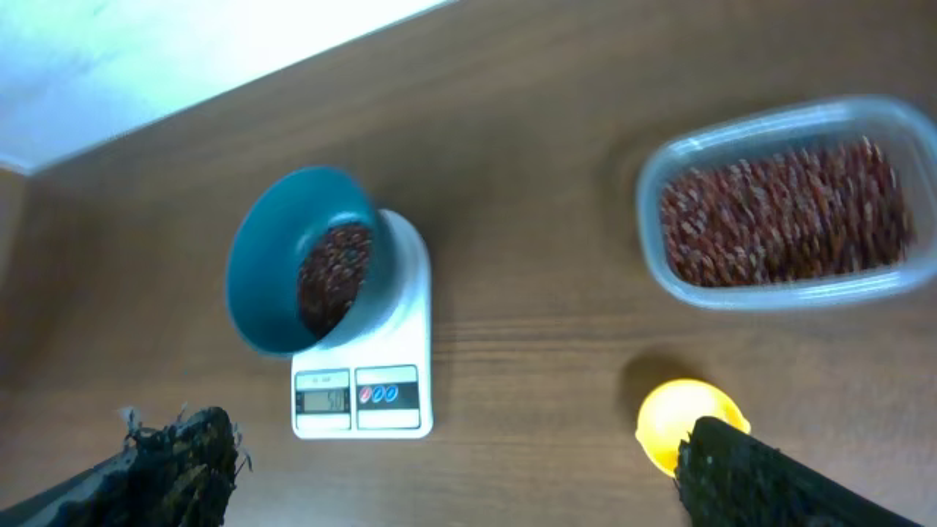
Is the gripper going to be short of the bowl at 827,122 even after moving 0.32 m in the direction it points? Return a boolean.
False
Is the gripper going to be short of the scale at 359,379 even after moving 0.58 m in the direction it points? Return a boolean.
False
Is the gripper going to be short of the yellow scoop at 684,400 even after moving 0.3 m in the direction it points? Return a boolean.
False
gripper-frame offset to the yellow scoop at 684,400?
It's 14.5 cm right, 14.3 cm down and 17.8 cm forward in the gripper's frame.
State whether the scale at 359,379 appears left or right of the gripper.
Pretty sure it's left.
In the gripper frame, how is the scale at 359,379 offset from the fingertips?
In the end effector's own frame, reaching the scale at 359,379 takes a move of 10.0 cm left, 21.3 cm down and 28.6 cm forward.
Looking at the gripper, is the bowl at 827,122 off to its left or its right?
Right, no doubt.
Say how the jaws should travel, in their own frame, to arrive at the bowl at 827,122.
The hand-frame displacement from the fingertips to the bowl at 827,122 is 22.5 cm right, 2.9 cm up and 23.3 cm forward.
